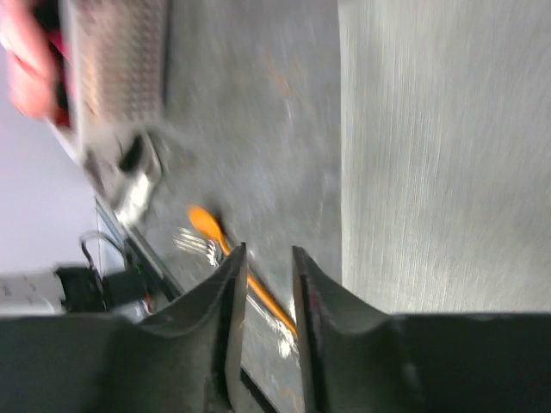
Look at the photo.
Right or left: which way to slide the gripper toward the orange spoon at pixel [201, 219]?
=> left
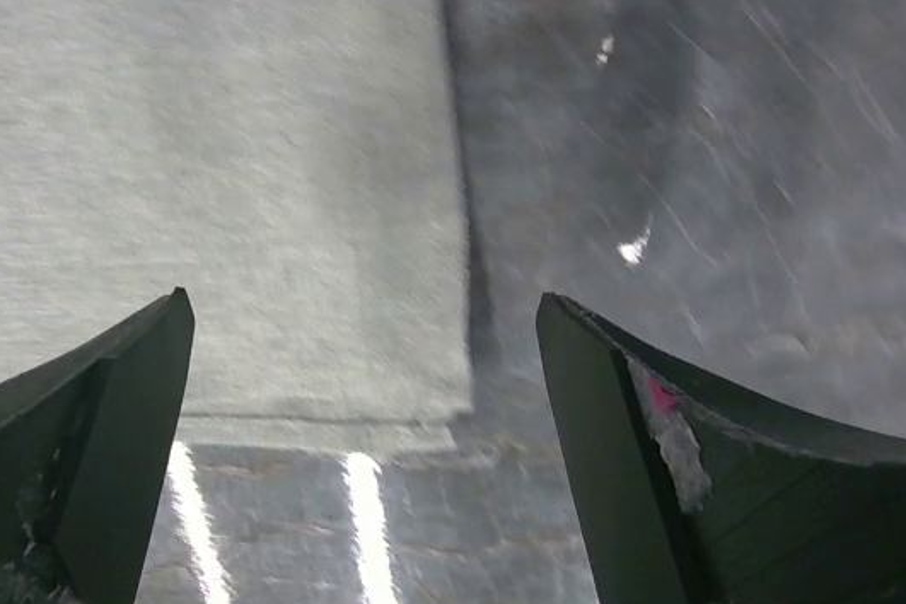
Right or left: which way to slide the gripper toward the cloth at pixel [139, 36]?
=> left
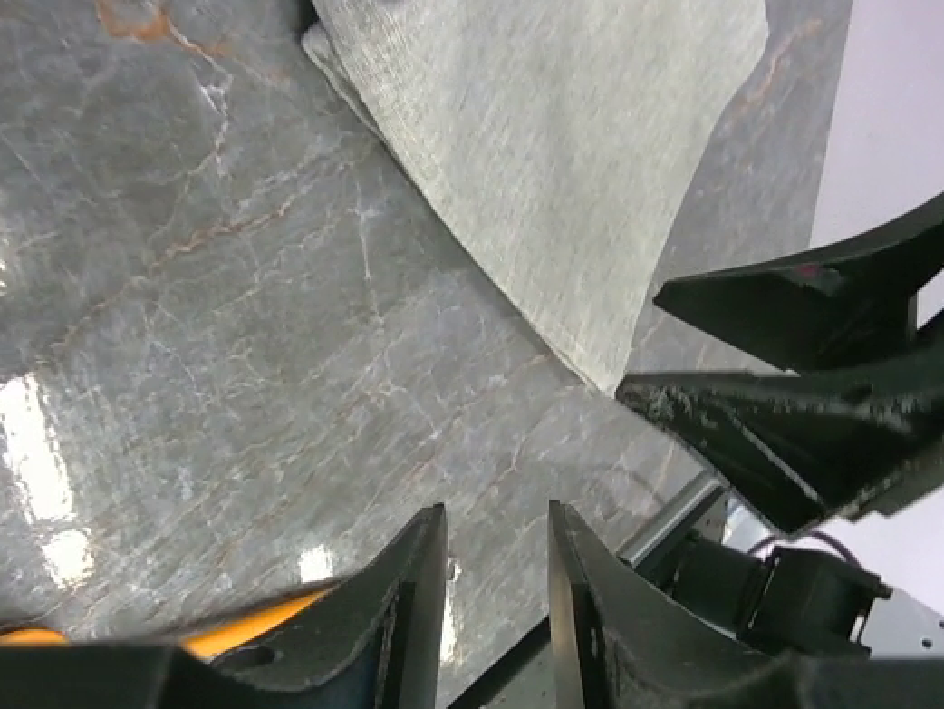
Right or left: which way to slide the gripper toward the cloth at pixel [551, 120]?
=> right
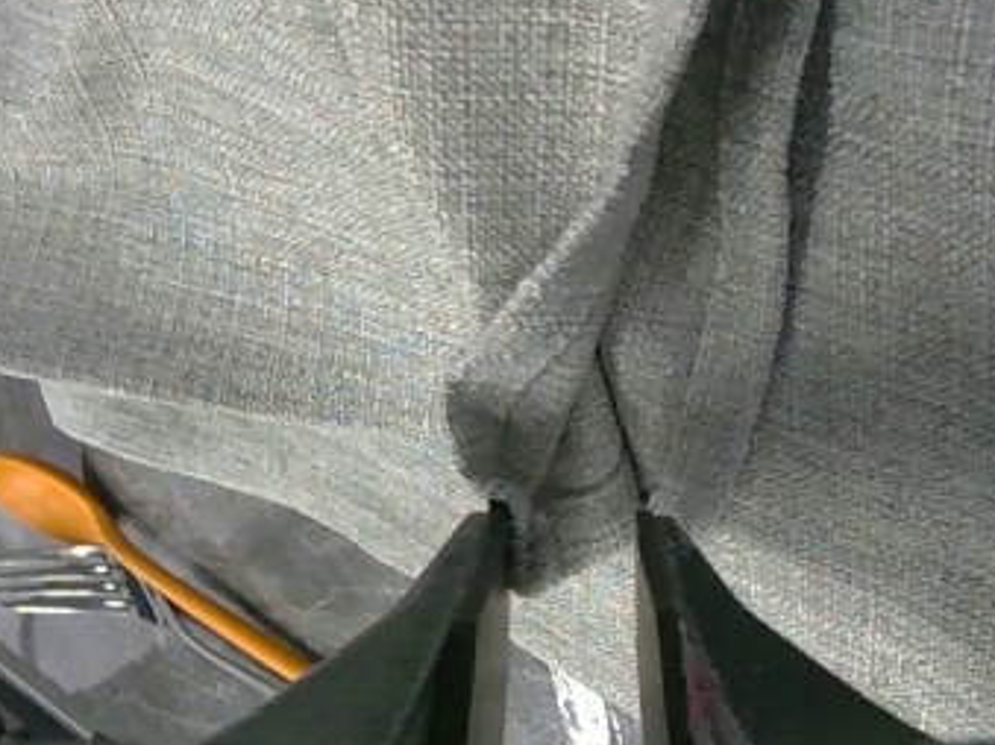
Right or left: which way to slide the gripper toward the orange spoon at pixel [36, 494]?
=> left
